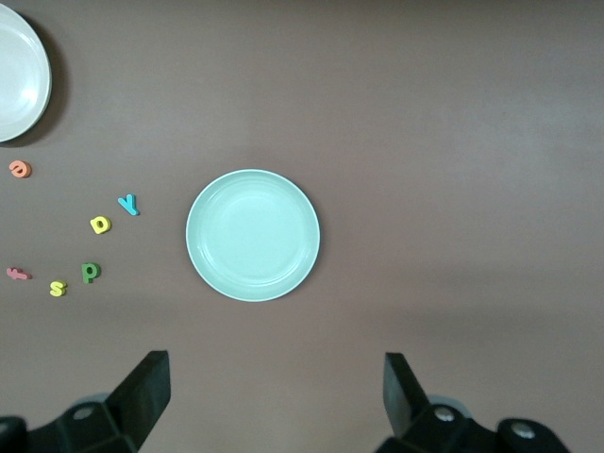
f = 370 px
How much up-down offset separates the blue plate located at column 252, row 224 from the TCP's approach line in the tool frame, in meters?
Up by 0.019 m.
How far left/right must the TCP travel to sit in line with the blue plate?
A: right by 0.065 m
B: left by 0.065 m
B
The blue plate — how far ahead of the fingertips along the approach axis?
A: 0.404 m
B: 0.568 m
A
